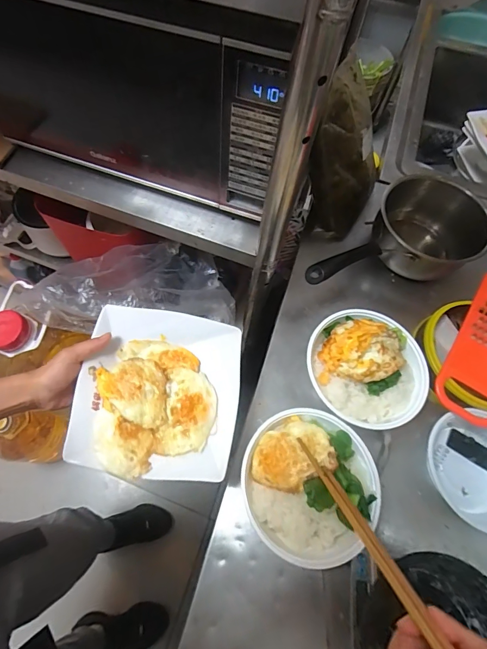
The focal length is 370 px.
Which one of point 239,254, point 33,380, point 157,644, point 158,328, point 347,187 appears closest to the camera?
point 33,380

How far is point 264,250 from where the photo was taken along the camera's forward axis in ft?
1.738

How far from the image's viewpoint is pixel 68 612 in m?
1.142

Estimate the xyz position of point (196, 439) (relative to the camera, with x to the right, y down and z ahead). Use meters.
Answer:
(-0.060, 0.137, 0.484)

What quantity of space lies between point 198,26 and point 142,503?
1.308 meters

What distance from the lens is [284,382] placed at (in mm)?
615

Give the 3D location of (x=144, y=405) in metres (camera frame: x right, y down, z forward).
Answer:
(-0.125, 0.096, 0.474)

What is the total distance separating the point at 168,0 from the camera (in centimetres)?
27.0

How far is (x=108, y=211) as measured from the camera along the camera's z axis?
0.588m

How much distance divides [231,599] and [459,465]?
14.08 inches

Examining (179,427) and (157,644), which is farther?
(157,644)

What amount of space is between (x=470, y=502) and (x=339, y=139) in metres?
0.560

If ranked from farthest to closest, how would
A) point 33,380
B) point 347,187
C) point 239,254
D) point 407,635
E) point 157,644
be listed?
point 157,644, point 347,187, point 239,254, point 33,380, point 407,635

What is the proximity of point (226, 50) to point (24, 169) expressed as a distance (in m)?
0.453

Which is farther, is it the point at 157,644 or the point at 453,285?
the point at 157,644

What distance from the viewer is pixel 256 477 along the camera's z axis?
1.622ft

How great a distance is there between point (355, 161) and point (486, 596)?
595mm

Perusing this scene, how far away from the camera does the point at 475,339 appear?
574 millimetres

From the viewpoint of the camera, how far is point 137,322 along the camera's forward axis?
0.506 meters

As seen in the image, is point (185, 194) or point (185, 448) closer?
point (185, 448)

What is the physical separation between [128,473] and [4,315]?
1.595 ft

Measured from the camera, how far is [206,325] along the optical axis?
51.7 cm

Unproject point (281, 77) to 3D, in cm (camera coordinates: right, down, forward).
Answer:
(3.8, -24.8, 34.0)
